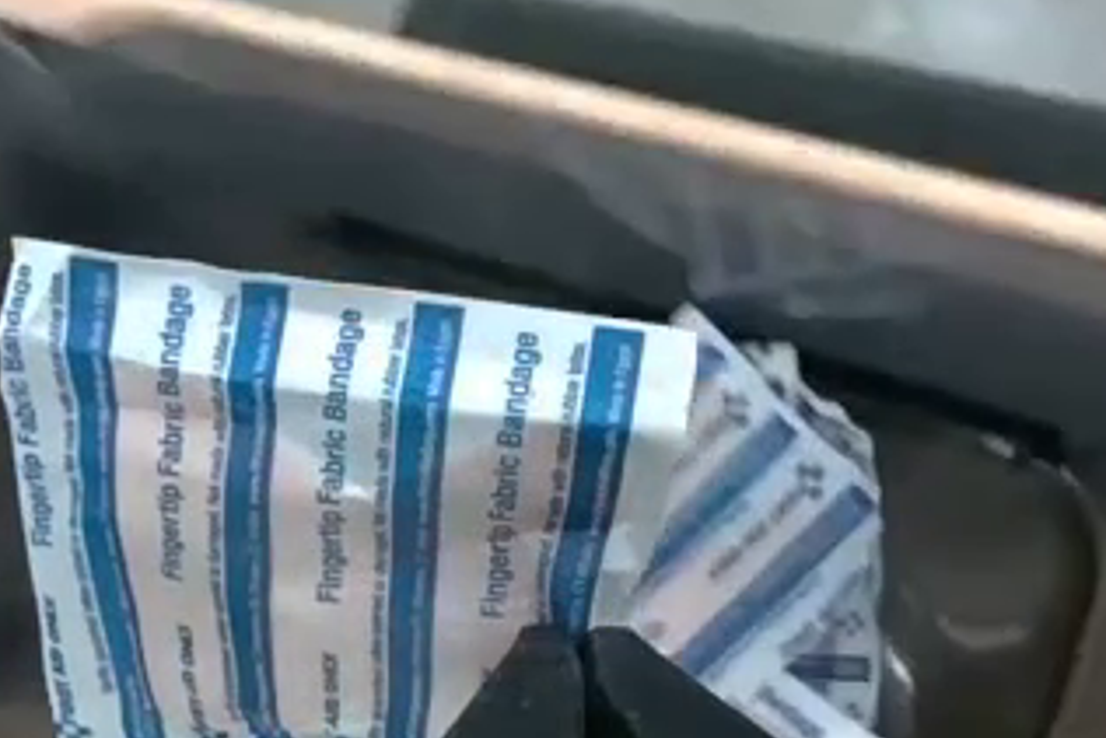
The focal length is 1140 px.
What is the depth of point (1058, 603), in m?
0.209
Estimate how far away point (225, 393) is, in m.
0.103
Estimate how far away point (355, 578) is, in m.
0.112
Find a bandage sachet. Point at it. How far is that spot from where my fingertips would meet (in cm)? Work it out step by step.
Where the fingertips would meet: pixel (602, 692), depth ≈ 10.9 cm
Bandage sachet: pixel (316, 519), depth ≈ 10.9 cm
Forward = object depth − fingertip depth = 10.9 − 10.9 = 0.0 cm
Right of the fingertips ≈ -2.7 cm
Down from the fingertips ≈ -1.6 cm
Total distance = √(forward² + right² + down²) = √(0.0² + (-2.7)² + (-1.6)²) = 3.1 cm
